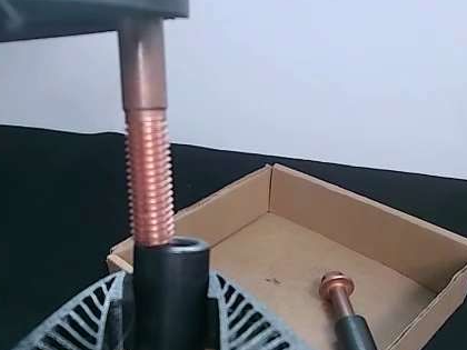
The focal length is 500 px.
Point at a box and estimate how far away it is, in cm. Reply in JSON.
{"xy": [281, 228], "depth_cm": 39.9}
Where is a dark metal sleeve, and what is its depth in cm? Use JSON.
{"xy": [170, 276], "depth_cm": 12.1}
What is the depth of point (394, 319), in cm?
30.8
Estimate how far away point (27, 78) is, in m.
0.577
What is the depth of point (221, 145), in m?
0.525
